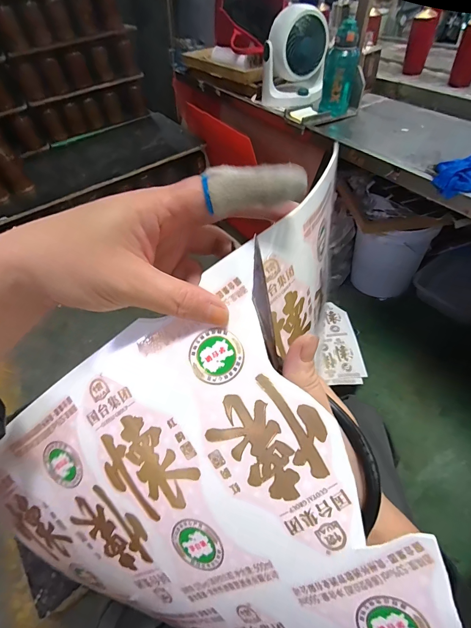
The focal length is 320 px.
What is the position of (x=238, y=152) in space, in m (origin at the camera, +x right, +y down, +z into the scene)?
(0.010, -0.567, 1.129)

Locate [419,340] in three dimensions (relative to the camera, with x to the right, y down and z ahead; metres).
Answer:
(0.744, 0.108, 1.302)

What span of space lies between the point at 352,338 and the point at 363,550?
1.085m

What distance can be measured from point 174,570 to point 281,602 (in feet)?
0.232

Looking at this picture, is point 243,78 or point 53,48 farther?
point 53,48

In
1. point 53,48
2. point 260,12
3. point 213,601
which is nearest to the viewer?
point 213,601

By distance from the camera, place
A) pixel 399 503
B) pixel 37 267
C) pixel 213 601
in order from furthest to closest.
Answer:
pixel 399 503, pixel 213 601, pixel 37 267

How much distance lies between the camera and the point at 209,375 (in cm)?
19.3

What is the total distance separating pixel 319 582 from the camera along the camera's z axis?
0.564 feet

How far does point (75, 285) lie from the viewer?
0.173 m

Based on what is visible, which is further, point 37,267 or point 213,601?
point 213,601

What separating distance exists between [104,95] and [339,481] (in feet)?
6.898

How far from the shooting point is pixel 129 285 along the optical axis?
0.173 m

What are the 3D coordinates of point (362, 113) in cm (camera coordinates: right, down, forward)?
(43.8, -69.3, 111.1)

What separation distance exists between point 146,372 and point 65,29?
1.952 metres

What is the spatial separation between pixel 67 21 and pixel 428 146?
1620mm

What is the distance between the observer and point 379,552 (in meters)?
0.161

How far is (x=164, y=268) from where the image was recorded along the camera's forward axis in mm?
219

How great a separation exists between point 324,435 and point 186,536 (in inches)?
4.25

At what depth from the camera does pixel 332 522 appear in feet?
0.551

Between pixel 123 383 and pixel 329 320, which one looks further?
pixel 329 320

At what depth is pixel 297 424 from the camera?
0.177 m

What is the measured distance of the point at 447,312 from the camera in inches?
54.92
